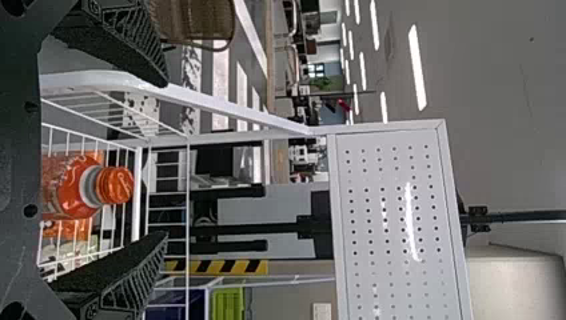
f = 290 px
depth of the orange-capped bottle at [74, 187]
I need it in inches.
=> 10.5 in
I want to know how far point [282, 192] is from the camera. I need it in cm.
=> 205.3 cm
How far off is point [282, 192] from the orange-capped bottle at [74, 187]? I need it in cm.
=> 180.8 cm
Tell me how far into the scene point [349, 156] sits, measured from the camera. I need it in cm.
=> 47.2 cm
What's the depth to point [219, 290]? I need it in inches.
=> 70.5 in
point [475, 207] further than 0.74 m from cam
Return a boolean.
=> true
